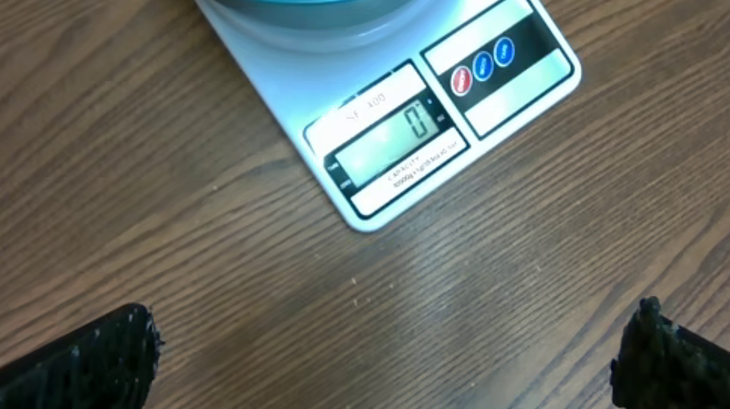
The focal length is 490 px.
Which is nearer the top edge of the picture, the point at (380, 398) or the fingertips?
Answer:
The fingertips.
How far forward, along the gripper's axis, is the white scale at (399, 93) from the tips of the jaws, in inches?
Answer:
Approximately 6.6in.
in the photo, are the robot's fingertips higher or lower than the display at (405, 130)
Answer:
Lower.
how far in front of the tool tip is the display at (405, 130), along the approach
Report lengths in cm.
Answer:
Approximately 15.9cm.
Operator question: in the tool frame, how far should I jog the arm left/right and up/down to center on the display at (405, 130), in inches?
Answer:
0.2in to the right and 0.9in down.
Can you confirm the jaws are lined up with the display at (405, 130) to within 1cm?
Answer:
No.
